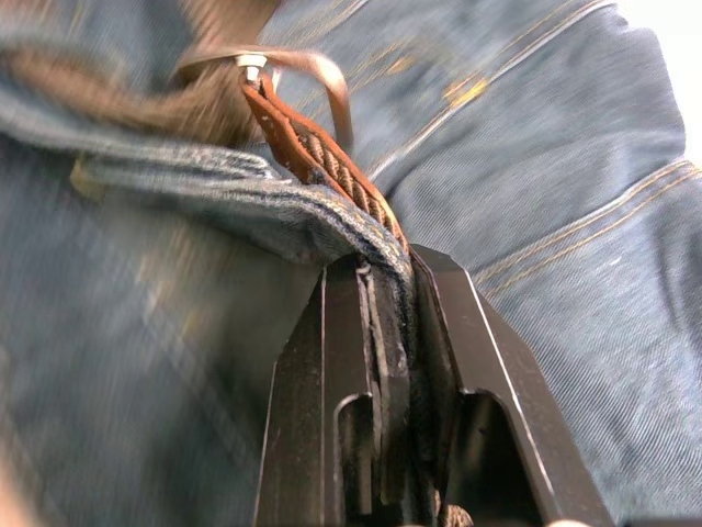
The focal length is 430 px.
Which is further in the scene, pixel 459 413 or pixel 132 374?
pixel 132 374

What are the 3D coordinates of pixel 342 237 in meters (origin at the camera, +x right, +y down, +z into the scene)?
(-0.002, -0.004, 0.081)

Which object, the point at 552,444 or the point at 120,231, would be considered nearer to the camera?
the point at 552,444

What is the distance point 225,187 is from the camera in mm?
89

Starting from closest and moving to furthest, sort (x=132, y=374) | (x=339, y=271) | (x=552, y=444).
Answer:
1. (x=552, y=444)
2. (x=339, y=271)
3. (x=132, y=374)

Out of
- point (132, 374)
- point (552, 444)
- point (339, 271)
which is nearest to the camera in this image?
point (552, 444)

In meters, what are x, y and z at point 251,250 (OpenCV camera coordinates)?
(-0.026, -0.002, 0.114)

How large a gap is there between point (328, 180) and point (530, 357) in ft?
0.170

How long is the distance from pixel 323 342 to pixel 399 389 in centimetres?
1.4

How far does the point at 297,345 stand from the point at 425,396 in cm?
2.1

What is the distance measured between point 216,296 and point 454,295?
0.070 meters

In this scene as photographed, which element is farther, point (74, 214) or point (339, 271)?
point (74, 214)

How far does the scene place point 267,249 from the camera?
11.1cm

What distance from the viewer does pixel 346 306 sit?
2.74 inches

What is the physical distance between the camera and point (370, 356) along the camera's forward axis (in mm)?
64

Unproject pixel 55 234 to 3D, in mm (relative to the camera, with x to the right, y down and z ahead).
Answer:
(-83, -7, 119)

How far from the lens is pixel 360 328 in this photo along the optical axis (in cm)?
6.6

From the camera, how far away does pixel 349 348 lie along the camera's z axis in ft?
0.208

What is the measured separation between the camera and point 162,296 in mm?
118

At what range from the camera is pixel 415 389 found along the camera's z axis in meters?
0.067

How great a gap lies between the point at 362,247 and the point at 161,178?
0.051 m

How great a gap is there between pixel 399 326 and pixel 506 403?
2.1 centimetres

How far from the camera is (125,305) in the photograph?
0.383 ft
